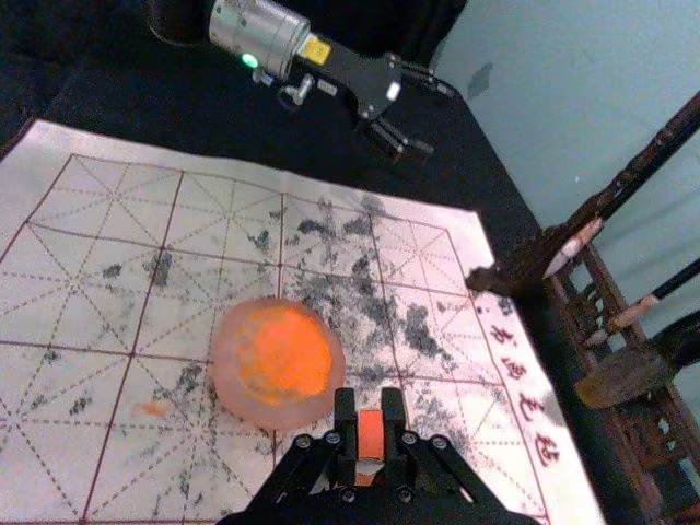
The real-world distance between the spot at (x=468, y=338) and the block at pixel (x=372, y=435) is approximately 10.6 in.
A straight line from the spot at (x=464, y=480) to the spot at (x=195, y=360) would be 8.8 in long.
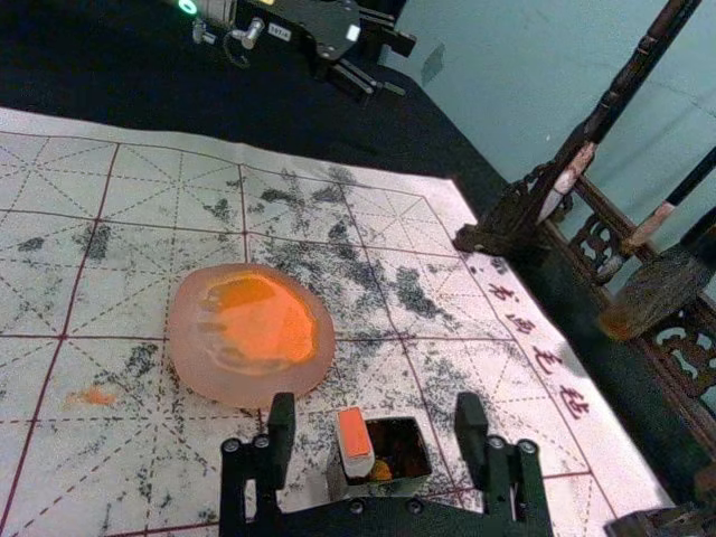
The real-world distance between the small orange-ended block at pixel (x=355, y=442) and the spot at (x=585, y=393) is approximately 9.2 in.
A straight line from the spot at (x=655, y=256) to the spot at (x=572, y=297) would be 6.3 in long.
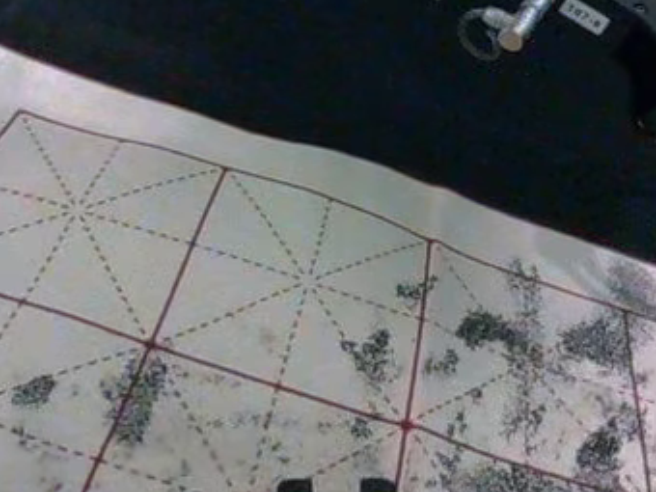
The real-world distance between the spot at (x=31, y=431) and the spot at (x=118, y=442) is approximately 1.1 in.
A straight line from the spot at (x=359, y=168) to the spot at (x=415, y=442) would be 5.8 in long.
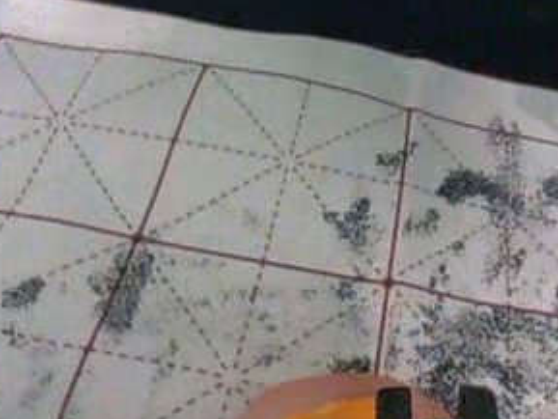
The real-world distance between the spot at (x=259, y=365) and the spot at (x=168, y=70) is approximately 6.2 in.
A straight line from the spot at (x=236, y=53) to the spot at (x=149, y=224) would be 4.3 in long.
